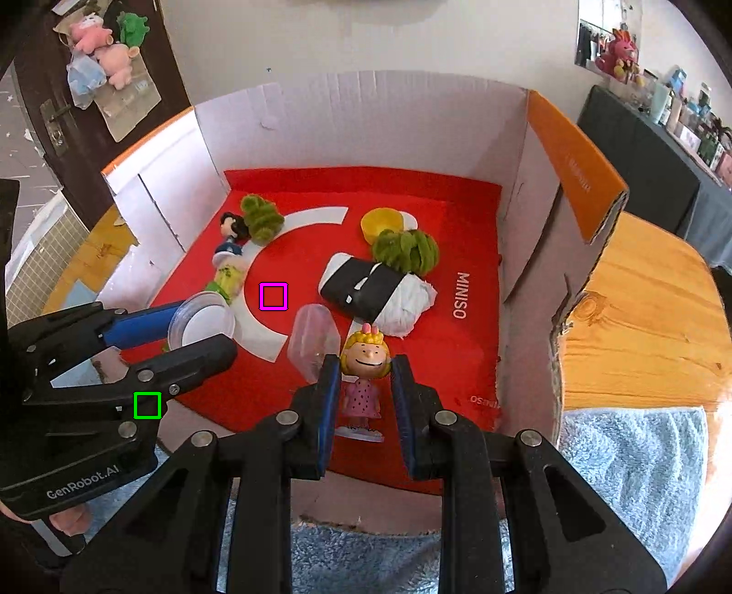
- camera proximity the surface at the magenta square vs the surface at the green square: surface at the green square
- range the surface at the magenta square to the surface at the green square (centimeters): 11.7
